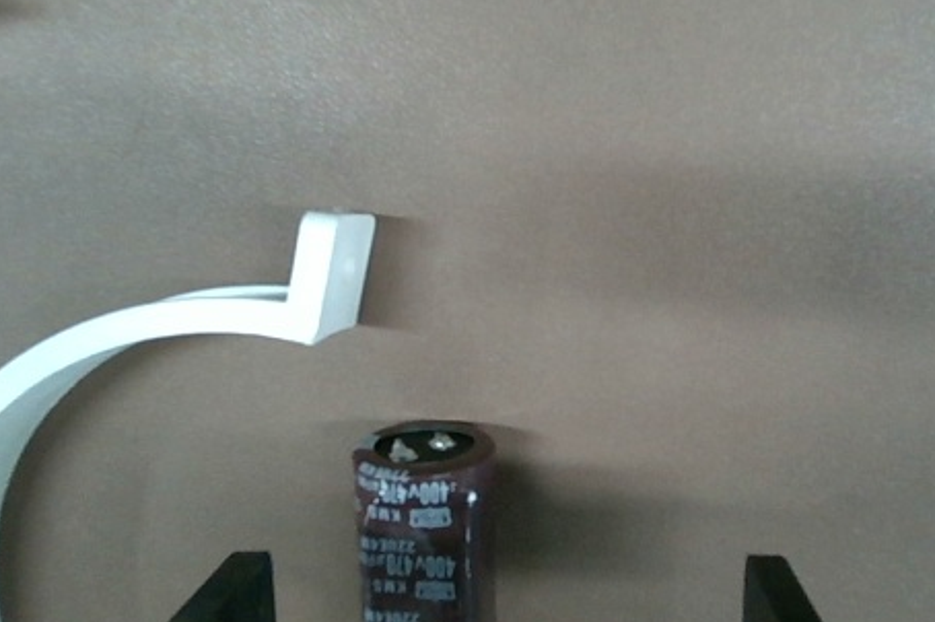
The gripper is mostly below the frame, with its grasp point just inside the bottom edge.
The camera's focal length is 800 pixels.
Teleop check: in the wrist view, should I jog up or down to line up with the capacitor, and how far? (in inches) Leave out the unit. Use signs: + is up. +0.2
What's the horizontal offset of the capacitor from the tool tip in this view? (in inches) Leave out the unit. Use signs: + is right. -0.6
